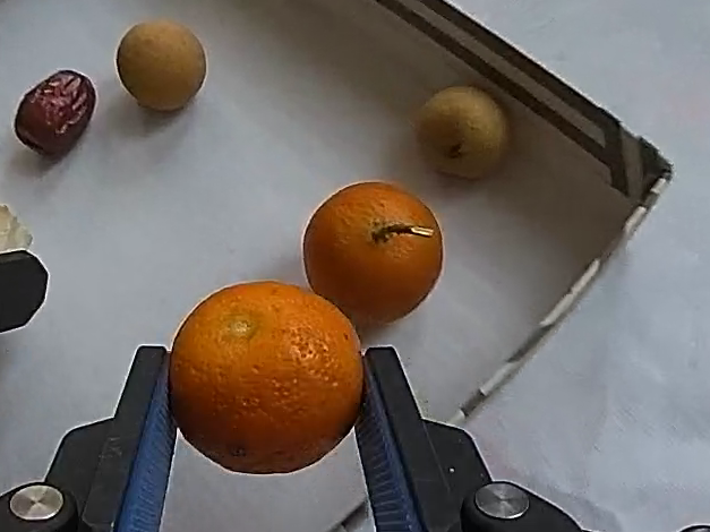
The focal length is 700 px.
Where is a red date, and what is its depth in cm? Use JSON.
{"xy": [54, 111], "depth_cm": 20.1}
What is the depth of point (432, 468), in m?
0.085
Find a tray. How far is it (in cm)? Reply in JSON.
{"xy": [325, 50], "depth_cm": 21.2}
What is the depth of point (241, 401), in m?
0.105
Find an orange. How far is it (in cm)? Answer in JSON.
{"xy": [268, 371], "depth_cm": 10.6}
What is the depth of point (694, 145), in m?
0.179
